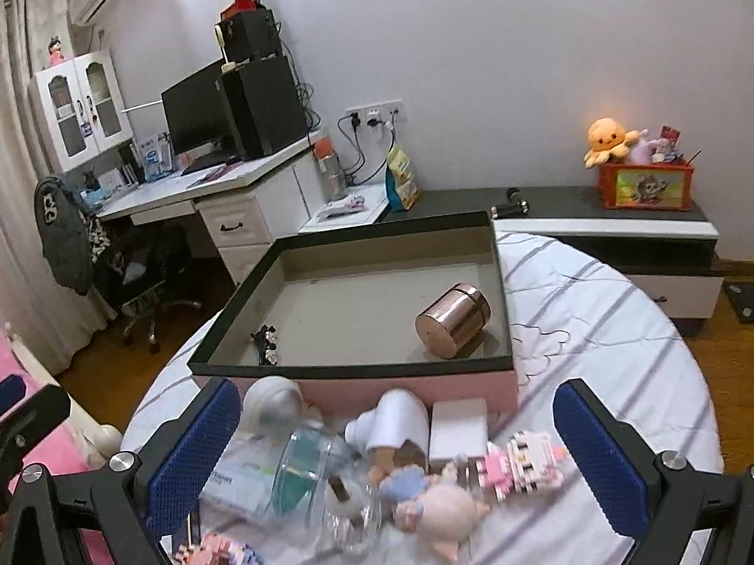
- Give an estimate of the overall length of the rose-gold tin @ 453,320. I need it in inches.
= 2.6
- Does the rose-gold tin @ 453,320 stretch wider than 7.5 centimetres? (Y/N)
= N
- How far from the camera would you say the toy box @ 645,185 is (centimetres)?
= 99.9
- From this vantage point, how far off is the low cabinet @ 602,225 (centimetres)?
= 102.2
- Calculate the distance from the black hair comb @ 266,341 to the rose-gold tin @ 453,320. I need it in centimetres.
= 20.3
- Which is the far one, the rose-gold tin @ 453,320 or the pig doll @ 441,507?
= rose-gold tin
